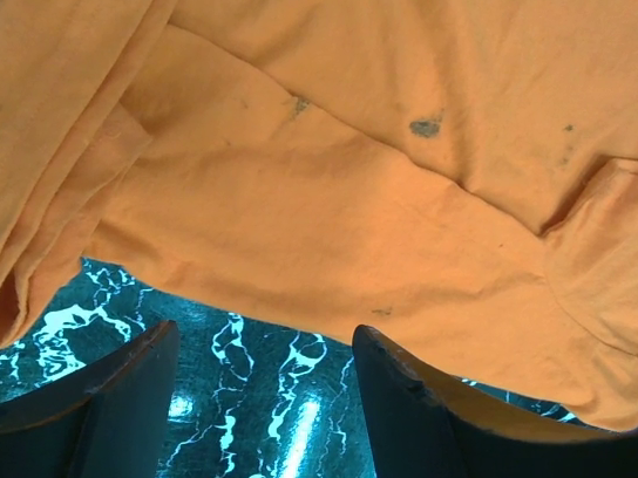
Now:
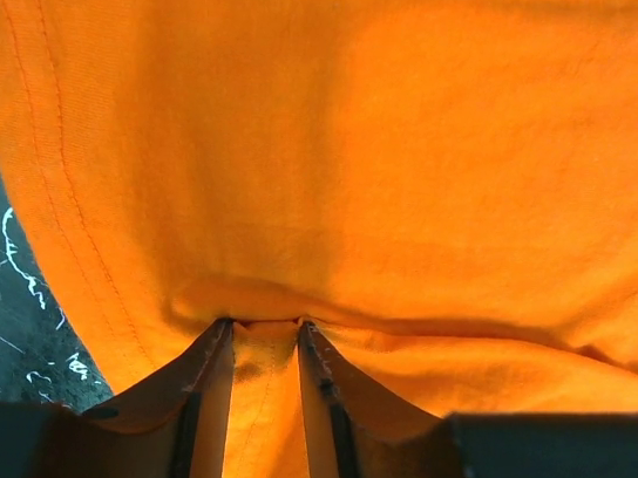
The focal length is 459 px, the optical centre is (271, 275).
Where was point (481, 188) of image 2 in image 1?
[277, 29]
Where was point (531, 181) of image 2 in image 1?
[306, 26]
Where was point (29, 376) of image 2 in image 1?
out of view
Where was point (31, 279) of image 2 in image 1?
out of view
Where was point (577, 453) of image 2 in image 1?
on the gripper
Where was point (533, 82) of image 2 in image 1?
out of view
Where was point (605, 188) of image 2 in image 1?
[348, 32]
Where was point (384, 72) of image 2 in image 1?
out of view
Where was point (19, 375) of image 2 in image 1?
out of view
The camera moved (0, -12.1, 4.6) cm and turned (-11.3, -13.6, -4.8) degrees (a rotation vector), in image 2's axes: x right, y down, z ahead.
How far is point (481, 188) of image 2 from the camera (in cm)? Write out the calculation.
Match in image 1: (277, 29)
Lens distortion: small
Corrected for the turn = (277, 29) rotated by (11.3, 13.6, 4.8) degrees = (427, -111)
Shift in y = -111 - 188 = -299 px
Pixels from centre = -111 - 275 = -386 px
Depth = (focal length * move down - pixels from centre * move ahead) / shift = (459 * (-12.1) - (-386) * 4.6) / (-299) = (-5553.9 - (-1775.6)) / (-299) = -3778.3 / (-299) = 12.6 cm
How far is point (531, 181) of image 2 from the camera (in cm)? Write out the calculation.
Match in image 1: (306, 26)
Lens distortion: small
Corrected for the turn = (306, 26) rotated by (11.3, 13.6, 4.8) degrees = (464, -118)
Shift in y = -118 - 181 = -299 px
Pixels from centre = -118 - 275 = -393 px
Depth = (focal length * move down - pixels from centre * move ahead) / shift = (459 * (-12.1) - (-393) * 4.6) / (-299) = (-5553.9 - (-1807.8)) / (-299) = -3746.1 / (-299) = 12.5 cm
